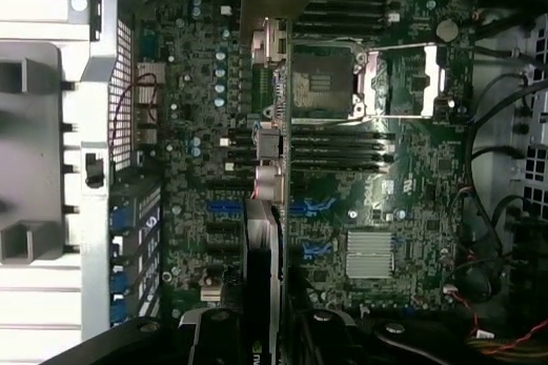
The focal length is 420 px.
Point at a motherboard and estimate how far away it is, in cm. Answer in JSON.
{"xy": [379, 95], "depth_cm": 37.7}
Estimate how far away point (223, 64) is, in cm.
37.5
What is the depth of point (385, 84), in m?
0.38
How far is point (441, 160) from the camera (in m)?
0.39
